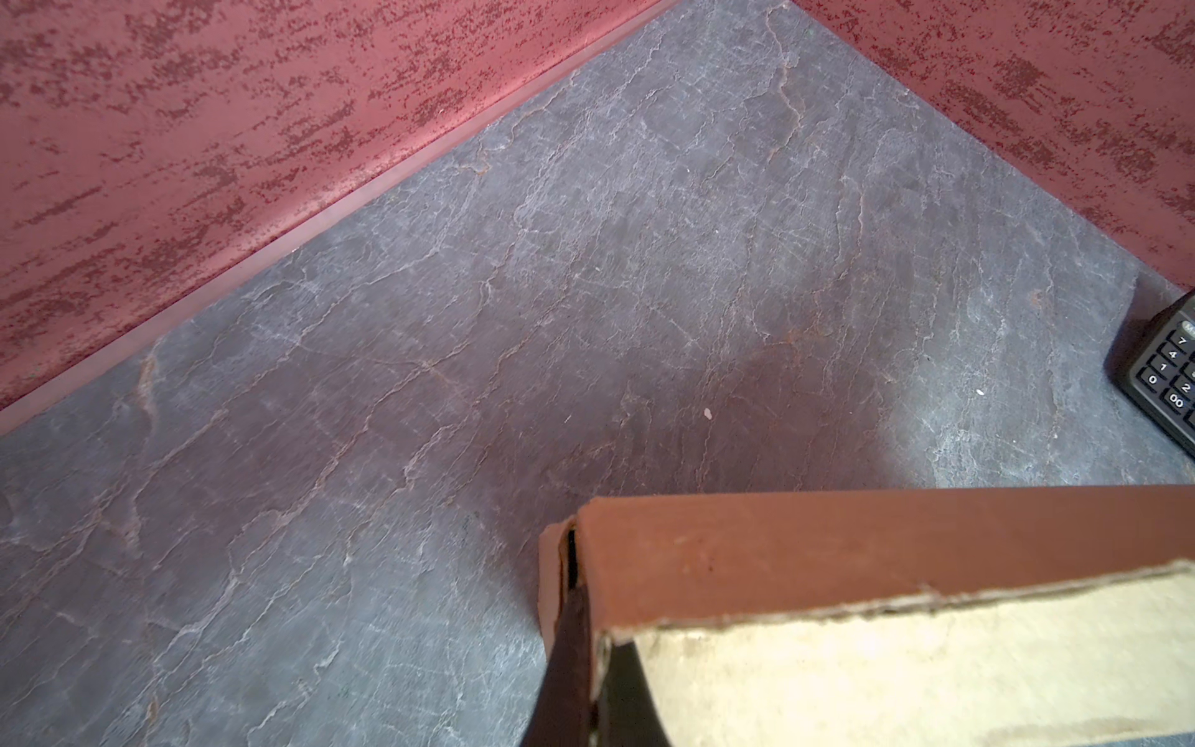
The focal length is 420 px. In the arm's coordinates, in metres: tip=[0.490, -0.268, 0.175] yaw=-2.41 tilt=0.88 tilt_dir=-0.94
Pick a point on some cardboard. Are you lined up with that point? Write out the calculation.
Cardboard: at (1068, 569)
Where the gripper would land, going straight down: (553, 583)
Offset right in the image ~ 0.110 m
Offset up in the image ~ 0.007 m
Image right, in the arm's axes = (cos(yaw), sin(yaw)) = (cos(-2.41), sin(-2.41)) = (-0.744, -0.668)
Image up, in the arm's axes = (-sin(yaw), cos(yaw)) = (0.668, -0.744)
Move = offset right * image right + offset up * image up = 0.110 * (-0.744, -0.668) + 0.007 * (0.668, -0.744) = (-0.077, -0.079) m
New position = tip + move = (0.490, -0.268) + (-0.077, -0.079) = (0.413, -0.347) m
Length of the move = sqrt((-0.077)**2 + (-0.079)**2) = 0.110 m
Lined up (within 0.02 m)? 0.110 >= 0.02, so no
